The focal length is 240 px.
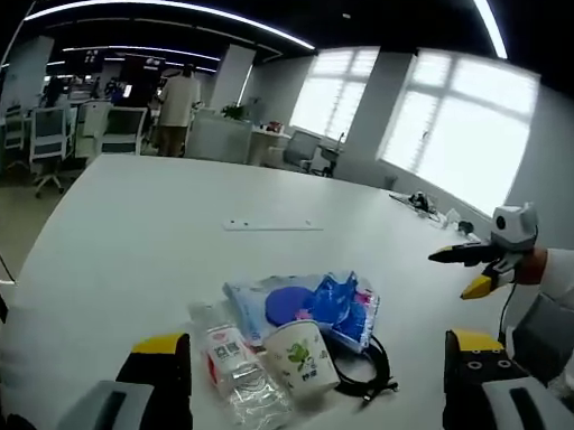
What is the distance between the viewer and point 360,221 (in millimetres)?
852

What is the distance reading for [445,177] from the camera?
2150 mm

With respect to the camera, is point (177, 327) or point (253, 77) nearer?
point (177, 327)

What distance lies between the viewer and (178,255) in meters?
0.395

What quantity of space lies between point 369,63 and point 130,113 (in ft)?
11.069

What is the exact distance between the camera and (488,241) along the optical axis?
11.90 inches

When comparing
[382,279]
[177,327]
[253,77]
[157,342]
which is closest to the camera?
[157,342]

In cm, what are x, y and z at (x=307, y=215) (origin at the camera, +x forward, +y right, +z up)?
(75.1, 6.6, -0.2)

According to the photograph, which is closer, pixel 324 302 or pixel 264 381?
pixel 264 381

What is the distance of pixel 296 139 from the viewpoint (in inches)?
129.32

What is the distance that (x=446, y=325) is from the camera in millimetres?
387

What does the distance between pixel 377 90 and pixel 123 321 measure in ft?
11.811

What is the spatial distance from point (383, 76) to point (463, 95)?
48.91 inches

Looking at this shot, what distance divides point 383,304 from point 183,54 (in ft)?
21.442

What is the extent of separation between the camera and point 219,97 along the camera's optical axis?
17.006 ft

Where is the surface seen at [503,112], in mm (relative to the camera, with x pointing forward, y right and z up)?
(1488, 2176, 1151)

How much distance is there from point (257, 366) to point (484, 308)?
691mm

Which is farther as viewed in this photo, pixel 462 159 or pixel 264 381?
pixel 462 159

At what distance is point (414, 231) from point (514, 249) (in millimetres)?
771

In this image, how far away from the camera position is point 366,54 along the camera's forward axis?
3.099 meters

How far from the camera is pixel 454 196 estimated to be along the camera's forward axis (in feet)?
6.710

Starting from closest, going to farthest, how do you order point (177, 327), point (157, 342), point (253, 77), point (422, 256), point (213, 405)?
point (157, 342)
point (213, 405)
point (177, 327)
point (422, 256)
point (253, 77)

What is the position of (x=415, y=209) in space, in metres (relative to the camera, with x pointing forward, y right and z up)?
(1.427, 0.860, 0.045)
